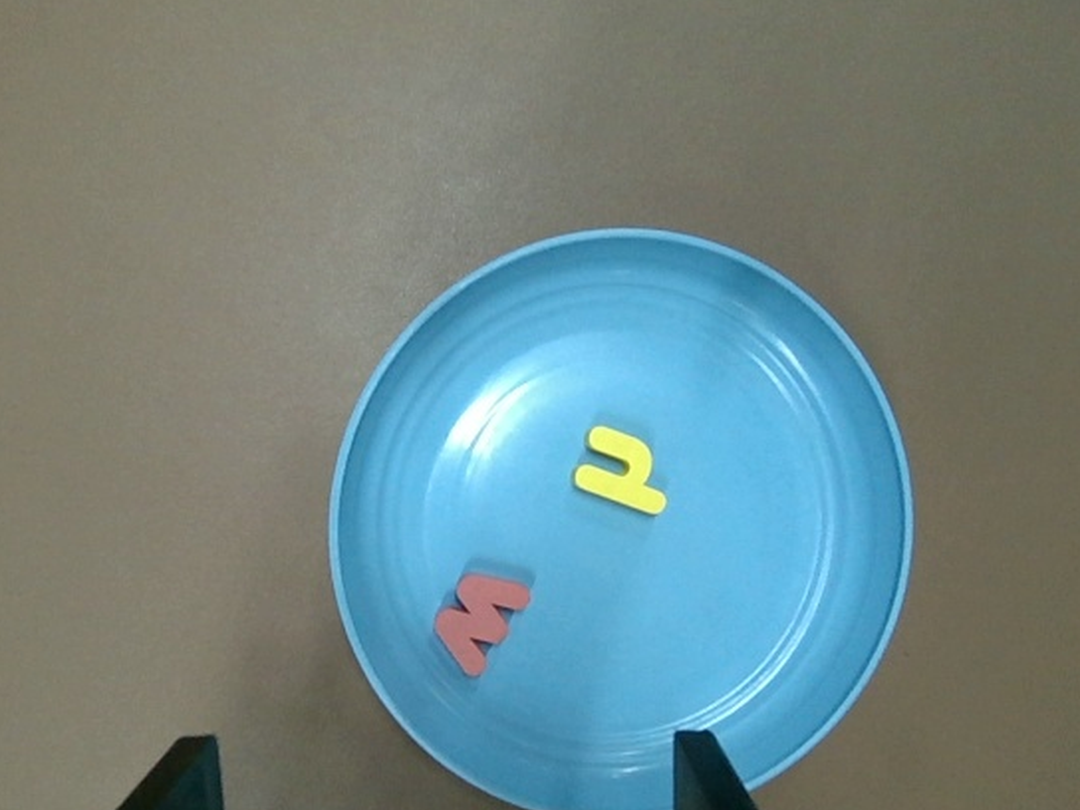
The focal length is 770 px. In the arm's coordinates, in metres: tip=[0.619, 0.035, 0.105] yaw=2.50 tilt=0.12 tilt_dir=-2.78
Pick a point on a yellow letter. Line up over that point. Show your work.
Yellow letter: pixel (622, 491)
Spot straight below the gripper: (447, 633)
Offset right in the image: about 0.062 m
Offset up in the image: about 0.047 m
Image right, in the arm's axes = (cos(yaw), sin(yaw)) = (cos(2.50), sin(2.50)) = (-0.801, 0.598)
Image up, in the arm's axes = (-sin(yaw), cos(yaw)) = (-0.598, -0.801)
Move = offset right * image right + offset up * image up = 0.062 * (-0.801, 0.598) + 0.047 * (-0.598, -0.801) = (-0.078, -0.001) m
New position = tip + move = (0.619, 0.035) + (-0.078, -0.001) = (0.541, 0.034) m
Length of the move = sqrt((-0.078)^2 + (-0.001)^2) = 0.078 m
Lined up before moving (within 0.02 m)? 0.078 >= 0.02, so no
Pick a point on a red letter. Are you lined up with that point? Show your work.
Red letter: pixel (483, 618)
Spot straight below the gripper: (447, 633)
Offset right in the image: about 0.013 m
Offset up in the image: about 0.005 m
Image right, in the arm's axes = (cos(yaw), sin(yaw)) = (cos(2.50), sin(2.50)) = (-0.801, 0.598)
Image up, in the arm's axes = (-sin(yaw), cos(yaw)) = (-0.598, -0.801)
Move = offset right * image right + offset up * image up = 0.013 * (-0.801, 0.598) + 0.005 * (-0.598, -0.801) = (-0.013, 0.004) m
New position = tip + move = (0.619, 0.035) + (-0.013, 0.004) = (0.606, 0.039) m
Length of the move = sqrt((-0.013)^2 + 0.004^2) = 0.014 m
Lined up (within 0.02 m)? 0.014 < 0.02, so yes
